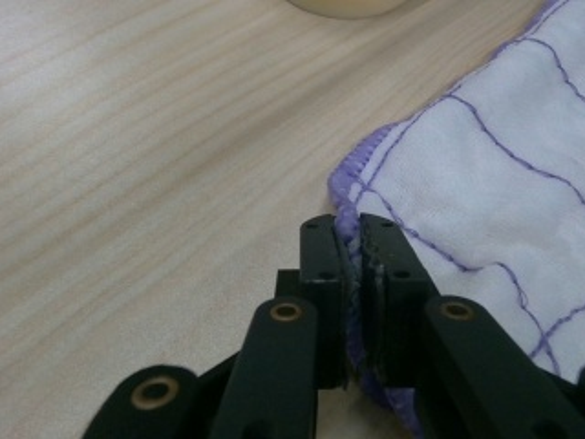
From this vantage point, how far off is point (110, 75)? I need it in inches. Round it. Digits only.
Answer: 6
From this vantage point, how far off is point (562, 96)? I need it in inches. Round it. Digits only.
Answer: 6
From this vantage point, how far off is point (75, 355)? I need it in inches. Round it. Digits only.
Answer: 4
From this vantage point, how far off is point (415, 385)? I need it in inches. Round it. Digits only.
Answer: 3
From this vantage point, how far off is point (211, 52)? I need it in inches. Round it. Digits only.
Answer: 6
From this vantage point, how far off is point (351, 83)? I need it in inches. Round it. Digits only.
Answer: 6
